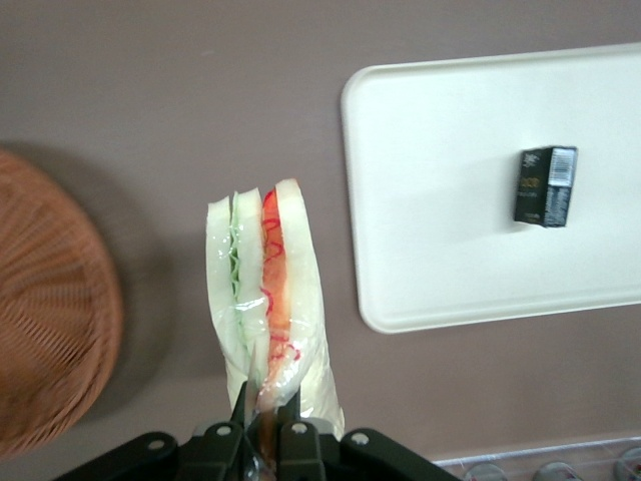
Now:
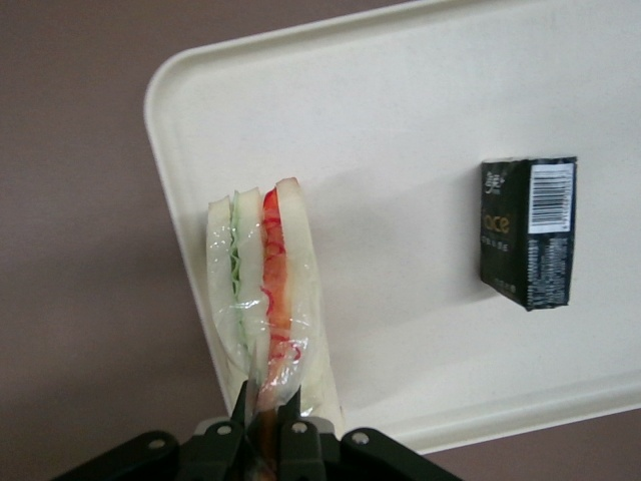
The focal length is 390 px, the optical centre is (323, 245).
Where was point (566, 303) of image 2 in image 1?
[564, 225]
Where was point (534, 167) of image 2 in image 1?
[554, 150]
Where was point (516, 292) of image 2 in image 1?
[538, 217]
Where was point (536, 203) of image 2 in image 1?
[554, 169]
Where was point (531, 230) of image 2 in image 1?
[550, 183]
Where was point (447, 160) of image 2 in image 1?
[502, 146]
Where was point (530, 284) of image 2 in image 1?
[546, 211]
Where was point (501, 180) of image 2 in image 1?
[534, 157]
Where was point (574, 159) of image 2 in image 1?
[575, 148]
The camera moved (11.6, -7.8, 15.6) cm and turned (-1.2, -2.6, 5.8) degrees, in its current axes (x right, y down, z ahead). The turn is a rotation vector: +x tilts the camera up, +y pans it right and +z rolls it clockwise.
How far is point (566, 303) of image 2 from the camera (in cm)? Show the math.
In image 1: (564, 225)
Lens distortion: small
Without the rotation = (564, 225) rotated by (1.2, 2.6, -5.8) degrees = (586, 190)
Shift in y = 190 - 303 = -113 px
Pixels from centre = 190 - 245 = -55 px
Depth = (focal length * move down - pixels from centre * move ahead) / shift = (390 * (-7.8) - (-55) * 15.6) / (-113) = (-3042 - (-858)) / (-113) = -2184 / (-113) = 19.3 cm
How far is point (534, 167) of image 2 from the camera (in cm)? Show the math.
In image 1: (554, 150)
Lens distortion: small
Without the rotation = (554, 150) rotated by (1.2, 2.6, -5.8) degrees = (568, 114)
Shift in y = 114 - 167 = -53 px
Pixels from centre = 114 - 245 = -131 px
Depth = (focal length * move down - pixels from centre * move ahead) / shift = (390 * (-7.8) - (-131) * 15.6) / (-53) = (-3042 - (-2043.6)) / (-53) = -998.4 / (-53) = 18.8 cm
